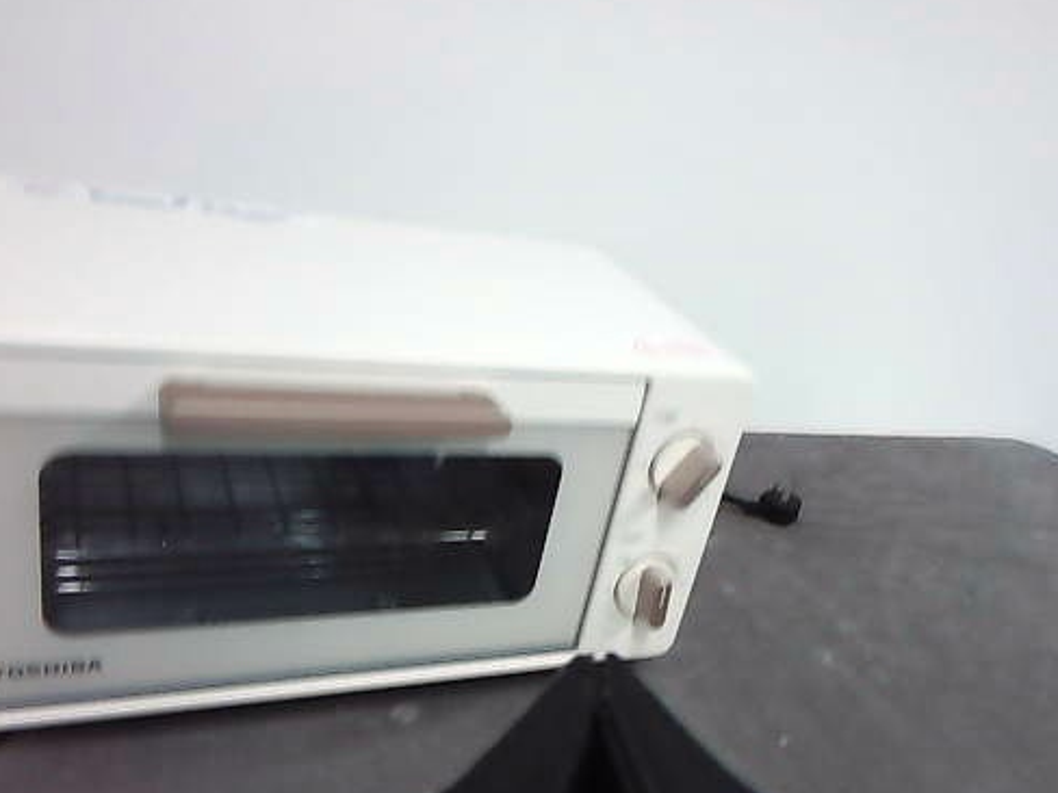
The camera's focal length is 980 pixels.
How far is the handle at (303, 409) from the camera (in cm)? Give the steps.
Real size ≈ 13.3 cm
Edge pixels: (159, 406), (505, 414)
Size in pixels = √((505 − 159)² + (414 − 406)²) = 346 px
Distance from the camera = focal length × real size ÷ size in pixels = 980 × 13.3 ÷ 346 = 37.7 cm
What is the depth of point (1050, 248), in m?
1.040
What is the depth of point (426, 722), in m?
0.522
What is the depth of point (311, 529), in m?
0.446
